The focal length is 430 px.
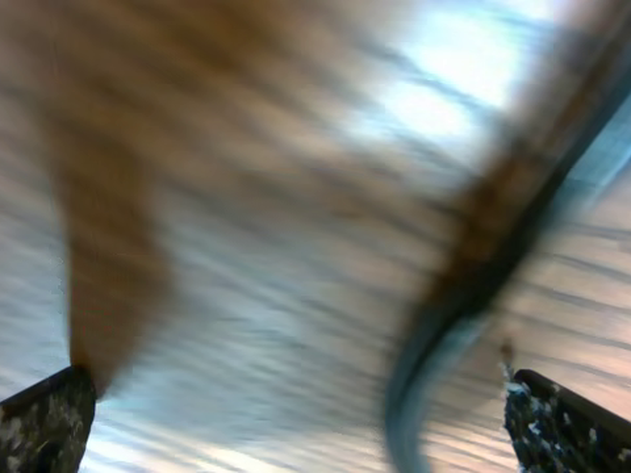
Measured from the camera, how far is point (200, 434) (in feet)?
0.34

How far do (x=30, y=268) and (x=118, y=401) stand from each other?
0.125 feet

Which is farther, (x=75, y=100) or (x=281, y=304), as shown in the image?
(x=281, y=304)

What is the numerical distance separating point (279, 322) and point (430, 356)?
0.115 ft

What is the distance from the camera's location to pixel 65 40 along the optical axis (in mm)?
61

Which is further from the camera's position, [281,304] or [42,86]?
[281,304]

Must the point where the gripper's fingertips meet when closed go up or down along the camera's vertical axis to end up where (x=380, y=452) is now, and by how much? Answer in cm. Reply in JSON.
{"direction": "down", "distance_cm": 2.2}

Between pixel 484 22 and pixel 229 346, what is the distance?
0.248ft

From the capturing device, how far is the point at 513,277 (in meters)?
0.09

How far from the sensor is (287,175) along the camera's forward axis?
0.07 m

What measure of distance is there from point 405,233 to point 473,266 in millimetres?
16

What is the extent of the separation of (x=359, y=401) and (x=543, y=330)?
0.144 ft

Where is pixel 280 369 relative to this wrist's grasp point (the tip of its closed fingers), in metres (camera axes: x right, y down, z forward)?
(-0.004, -0.004, 0.000)

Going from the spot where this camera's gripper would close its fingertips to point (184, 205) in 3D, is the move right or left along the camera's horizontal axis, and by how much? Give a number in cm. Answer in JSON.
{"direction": "left", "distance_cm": 1.9}

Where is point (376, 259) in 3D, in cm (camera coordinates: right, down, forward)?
(1.2, 0.4, 8.2)

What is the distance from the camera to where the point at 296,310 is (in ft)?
0.29

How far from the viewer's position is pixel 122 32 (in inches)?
2.41

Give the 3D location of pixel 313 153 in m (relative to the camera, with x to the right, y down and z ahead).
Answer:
(0.000, -0.014, 0.072)

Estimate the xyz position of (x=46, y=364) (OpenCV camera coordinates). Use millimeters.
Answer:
(-59, 28, 91)

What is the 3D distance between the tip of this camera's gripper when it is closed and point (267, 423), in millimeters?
17

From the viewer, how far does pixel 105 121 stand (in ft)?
0.22

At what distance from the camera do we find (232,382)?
96mm

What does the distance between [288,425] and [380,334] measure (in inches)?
1.38

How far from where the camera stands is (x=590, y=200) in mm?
79
